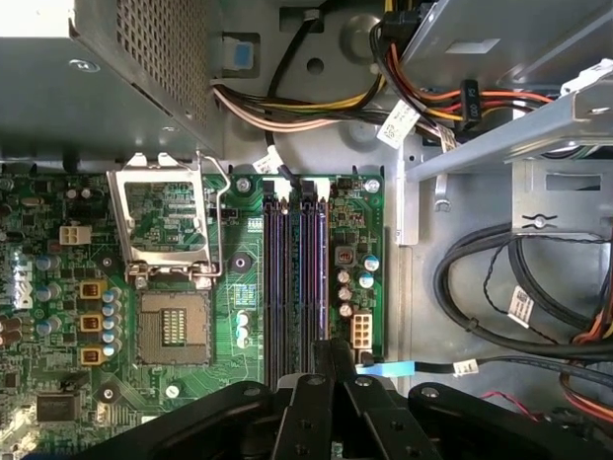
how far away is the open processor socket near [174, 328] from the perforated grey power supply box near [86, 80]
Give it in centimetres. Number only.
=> 15.4
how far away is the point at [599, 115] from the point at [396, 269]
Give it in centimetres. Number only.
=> 14.8
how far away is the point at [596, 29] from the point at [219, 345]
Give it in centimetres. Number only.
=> 22.8
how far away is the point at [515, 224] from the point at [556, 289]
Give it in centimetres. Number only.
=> 8.9
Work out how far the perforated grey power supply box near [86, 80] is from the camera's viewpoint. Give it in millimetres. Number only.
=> 99
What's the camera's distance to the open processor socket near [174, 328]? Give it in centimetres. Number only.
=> 22.0
